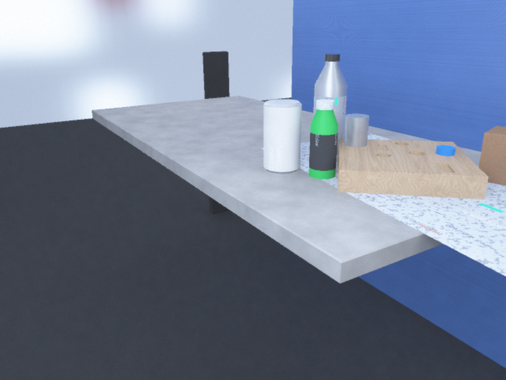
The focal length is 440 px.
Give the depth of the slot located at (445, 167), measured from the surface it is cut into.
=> 5 mm
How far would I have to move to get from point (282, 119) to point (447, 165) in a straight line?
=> 278 mm
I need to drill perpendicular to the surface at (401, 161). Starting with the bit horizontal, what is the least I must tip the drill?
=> 90°
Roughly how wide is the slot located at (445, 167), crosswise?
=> 18 mm
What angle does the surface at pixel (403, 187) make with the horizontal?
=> 90°
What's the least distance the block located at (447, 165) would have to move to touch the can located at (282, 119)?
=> 68 mm
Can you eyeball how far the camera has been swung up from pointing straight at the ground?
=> 70°
